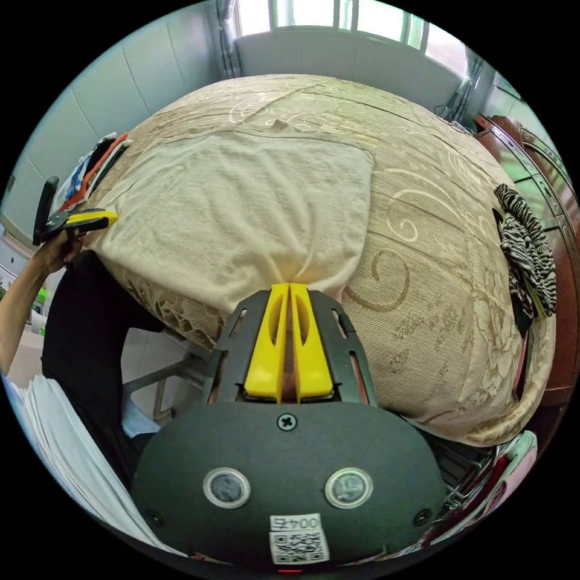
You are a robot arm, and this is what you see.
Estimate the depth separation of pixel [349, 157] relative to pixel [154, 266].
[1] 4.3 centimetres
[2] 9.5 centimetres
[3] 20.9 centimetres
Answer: 1
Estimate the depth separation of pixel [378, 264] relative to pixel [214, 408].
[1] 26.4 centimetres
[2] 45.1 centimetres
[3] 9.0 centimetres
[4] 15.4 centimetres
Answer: 4
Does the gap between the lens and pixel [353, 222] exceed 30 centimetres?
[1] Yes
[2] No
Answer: 2
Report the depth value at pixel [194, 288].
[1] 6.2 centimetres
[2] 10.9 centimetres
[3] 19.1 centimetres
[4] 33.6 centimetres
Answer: 3
